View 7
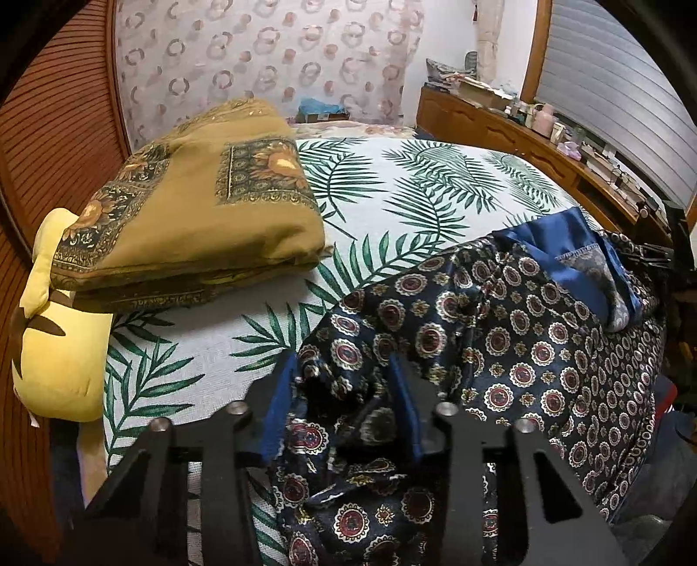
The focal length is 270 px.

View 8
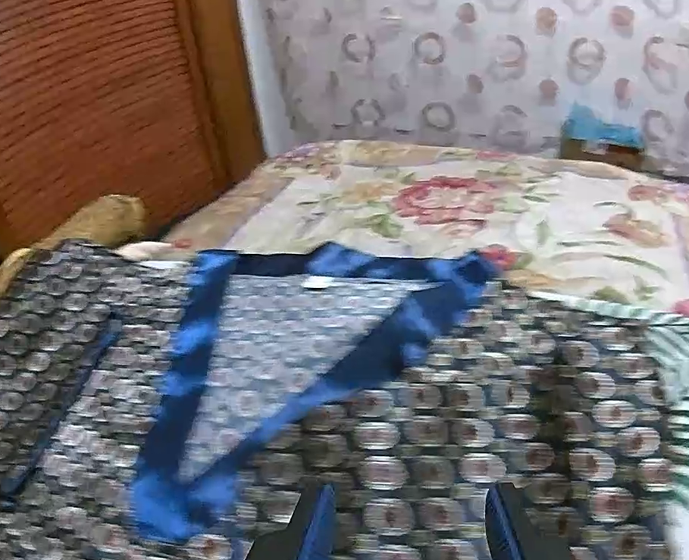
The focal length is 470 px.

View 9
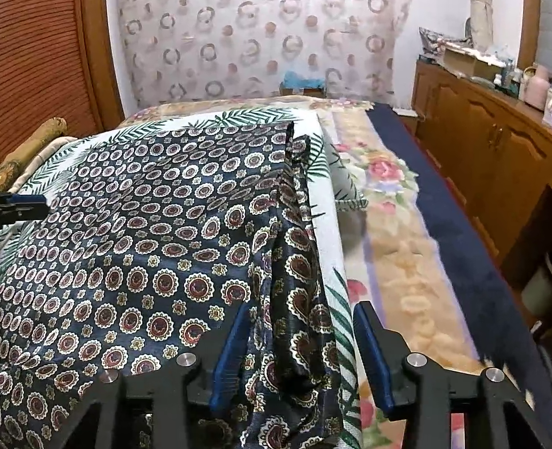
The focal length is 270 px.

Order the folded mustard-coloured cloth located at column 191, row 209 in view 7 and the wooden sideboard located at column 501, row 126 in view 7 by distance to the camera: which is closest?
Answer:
the folded mustard-coloured cloth
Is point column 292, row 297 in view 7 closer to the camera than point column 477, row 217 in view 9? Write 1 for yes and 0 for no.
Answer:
1
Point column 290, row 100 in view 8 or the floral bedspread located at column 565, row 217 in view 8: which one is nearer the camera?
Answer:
the floral bedspread located at column 565, row 217 in view 8
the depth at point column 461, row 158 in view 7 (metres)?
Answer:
0.327 m
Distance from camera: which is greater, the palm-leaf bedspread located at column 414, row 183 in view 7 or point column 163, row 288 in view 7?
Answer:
the palm-leaf bedspread located at column 414, row 183 in view 7
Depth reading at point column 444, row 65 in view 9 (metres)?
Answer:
1.285 m
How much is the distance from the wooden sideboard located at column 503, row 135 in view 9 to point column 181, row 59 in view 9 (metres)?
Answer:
2.144 m
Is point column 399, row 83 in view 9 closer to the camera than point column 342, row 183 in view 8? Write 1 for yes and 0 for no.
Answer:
0
